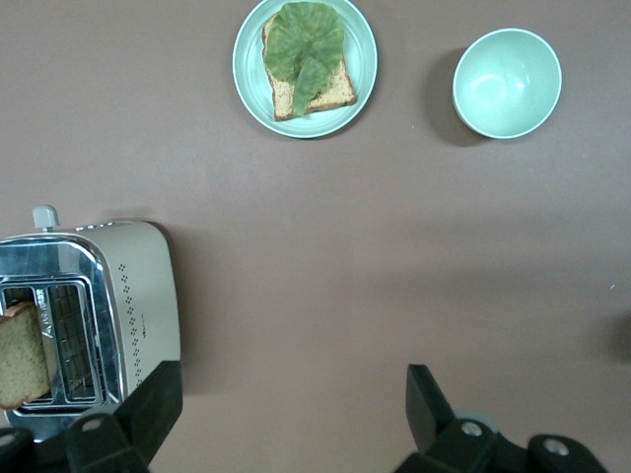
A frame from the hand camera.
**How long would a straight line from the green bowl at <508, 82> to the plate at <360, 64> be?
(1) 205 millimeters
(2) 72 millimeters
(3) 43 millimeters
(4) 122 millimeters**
(1) 205 millimeters

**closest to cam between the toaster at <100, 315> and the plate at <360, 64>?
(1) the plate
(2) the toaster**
(2) the toaster

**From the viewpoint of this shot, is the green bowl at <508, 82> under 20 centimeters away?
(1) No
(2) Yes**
(1) No

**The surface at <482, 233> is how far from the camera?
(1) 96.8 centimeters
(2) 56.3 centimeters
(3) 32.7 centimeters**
(2) 56.3 centimeters

